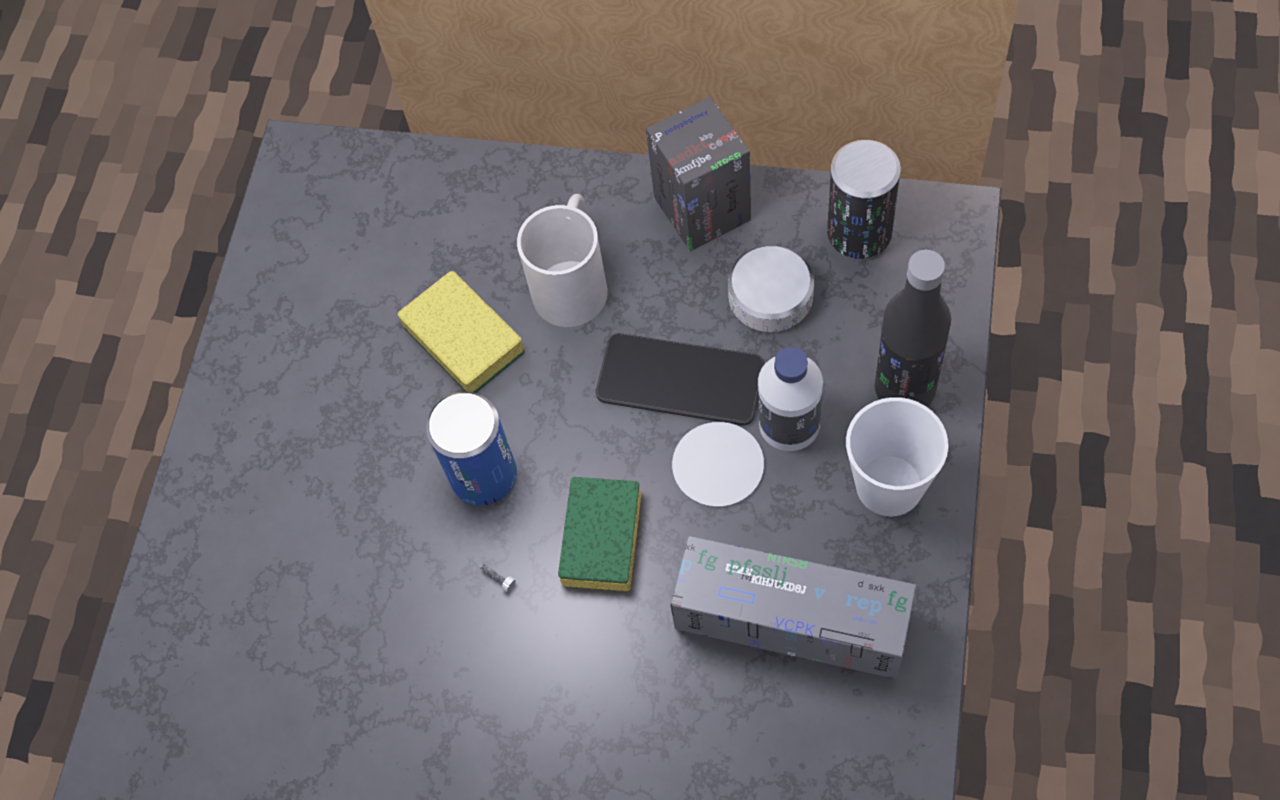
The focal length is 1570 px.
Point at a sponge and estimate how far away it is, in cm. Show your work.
Pixel: (461, 333)
Opposite edges: (434, 358), (488, 306)
Apparent span = √((488 - 434)² + (358 - 306)²) = 75 px
True span ≈ 7.5 cm
Depth = focal length · true span / apparent span = 1570 · 7.5 / 75 = 157.0 cm
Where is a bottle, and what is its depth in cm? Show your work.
Pixel: (914, 334)
Opposite edges: (883, 321), (948, 331)
Apparent span = √((948 - 883)² + (331 - 321)²) = 66 px
True span ≈ 5.7 cm
Depth = focal length · true span / apparent span = 1570 · 5.7 / 66 = 135.6 cm
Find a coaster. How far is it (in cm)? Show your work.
Pixel: (718, 464)
Opposite edges: (673, 465), (763, 465)
Apparent span = 763 - 673 = 90 px
True span ≈ 8.6 cm
Depth = focal length · true span / apparent span = 1570 · 8.6 / 90 = 150.0 cm
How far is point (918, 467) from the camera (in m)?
1.48
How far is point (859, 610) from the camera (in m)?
1.36
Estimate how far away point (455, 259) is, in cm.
163.1
